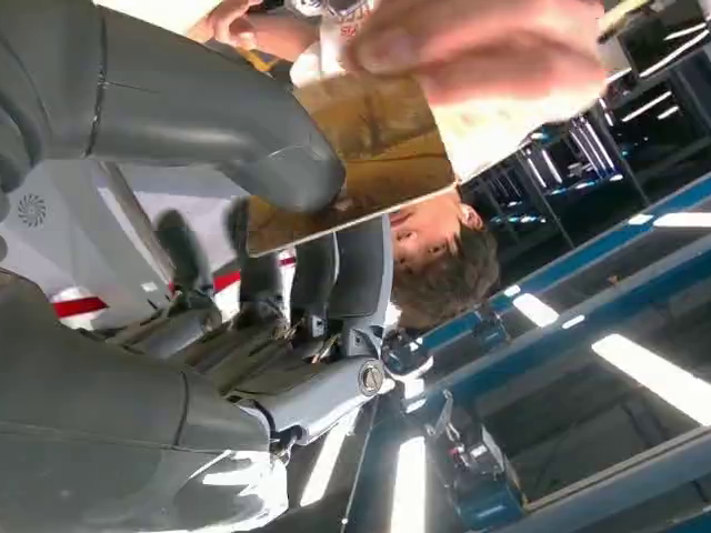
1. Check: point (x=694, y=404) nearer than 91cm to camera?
No.
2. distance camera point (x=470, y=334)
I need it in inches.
153.3in, roughly.
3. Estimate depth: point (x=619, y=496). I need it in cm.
It's roughly 196.4cm from the lens.
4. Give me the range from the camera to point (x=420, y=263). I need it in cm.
The depth is 85.2cm.
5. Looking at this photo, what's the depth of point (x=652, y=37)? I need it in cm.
Point (x=652, y=37) sits about 247.6cm away.
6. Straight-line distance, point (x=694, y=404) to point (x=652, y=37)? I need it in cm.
About 180.9cm.
